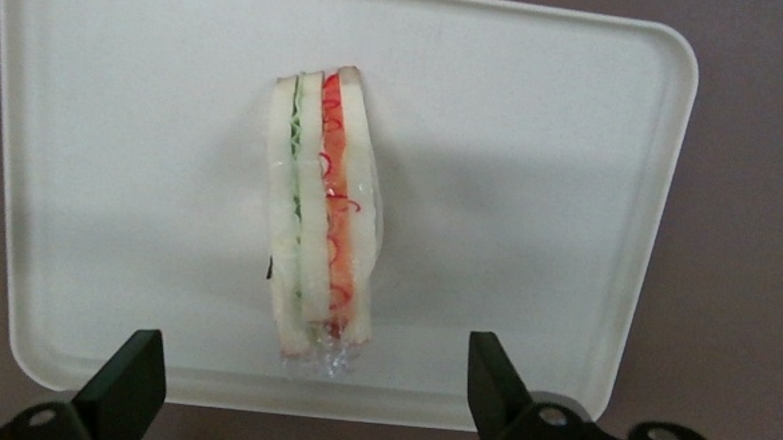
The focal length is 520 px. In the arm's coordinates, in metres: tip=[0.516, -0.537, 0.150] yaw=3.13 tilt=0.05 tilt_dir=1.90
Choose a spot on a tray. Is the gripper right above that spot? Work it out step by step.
Tray: pixel (529, 151)
Where the gripper would land: (328, 253)
Offset right in the picture ~ 0.115 m
Offset up in the picture ~ 0.033 m
Picture right, in the arm's axes = (cos(yaw), sin(yaw)) = (cos(3.13), sin(3.13)) = (-1.000, 0.012)
Picture up, in the arm's axes = (-sin(yaw), cos(yaw)) = (-0.012, -1.000)
Move = offset right * picture right + offset up * picture up = 0.115 * (-1.000, 0.012) + 0.033 * (-0.012, -1.000) = (-0.115, -0.032) m
New position = tip + move = (0.516, -0.537) + (-0.115, -0.032) = (0.401, -0.569) m
Distance to move = sqrt((-0.115)**2 + (-0.032)**2) = 0.119 m
Lined up (within 0.02 m)? 0.119 >= 0.02, so no
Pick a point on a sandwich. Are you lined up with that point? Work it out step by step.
Sandwich: pixel (321, 213)
Where the gripper would land: (328, 253)
Offset right in the picture ~ -0.002 m
Offset up in the picture ~ 0.018 m
Picture right, in the arm's axes = (cos(yaw), sin(yaw)) = (cos(3.13), sin(3.13)) = (-1.000, 0.012)
Picture up, in the arm's axes = (-sin(yaw), cos(yaw)) = (-0.012, -1.000)
Move = offset right * picture right + offset up * picture up = -0.002 * (-1.000, 0.012) + 0.018 * (-0.012, -1.000) = (0.002, -0.018) m
New position = tip + move = (0.516, -0.537) + (0.002, -0.018) = (0.518, -0.555) m
Distance to move = sqrt(0.002**2 + (-0.018)**2) = 0.018 m
Lined up (within 0.02 m)? 0.018 < 0.02, so yes
